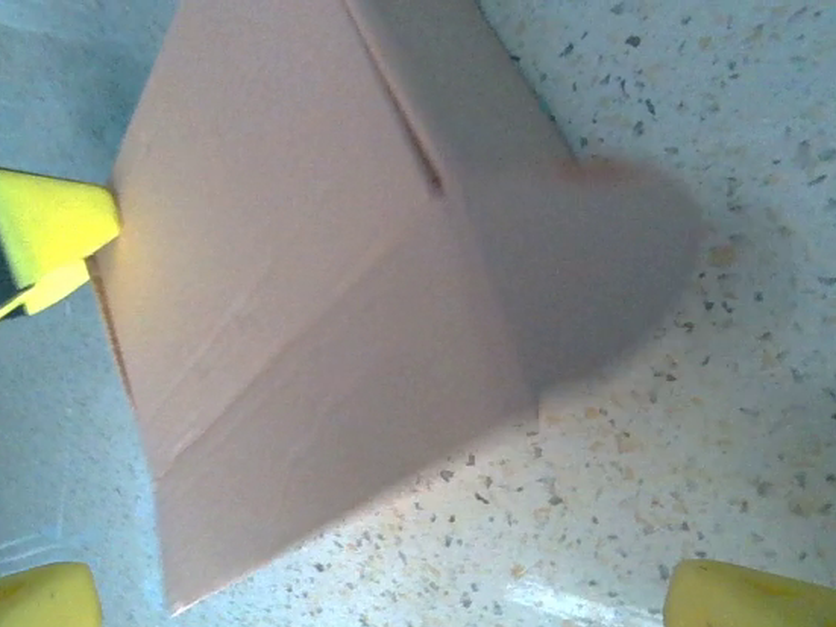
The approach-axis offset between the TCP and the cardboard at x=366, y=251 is 4.1 cm.
